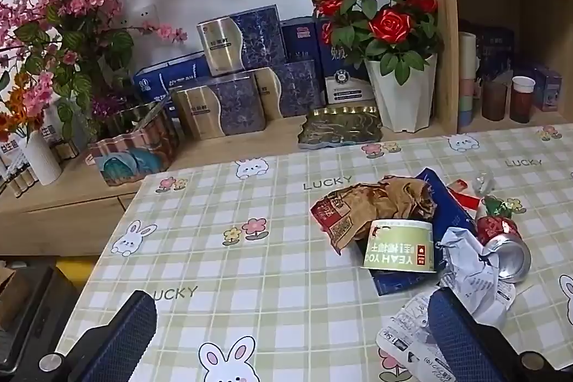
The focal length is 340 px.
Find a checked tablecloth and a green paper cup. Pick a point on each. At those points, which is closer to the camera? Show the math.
Checked tablecloth: at (237, 268), depth ~ 49.7 cm
Green paper cup: at (399, 252), depth ~ 32.8 cm
Compare the depths: 32.8 < 49.7
Closer: green paper cup
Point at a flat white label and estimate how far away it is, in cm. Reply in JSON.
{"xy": [411, 337], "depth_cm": 34.3}
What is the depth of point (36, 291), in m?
0.810
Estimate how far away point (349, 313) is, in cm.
40.2
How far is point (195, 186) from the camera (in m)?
0.708
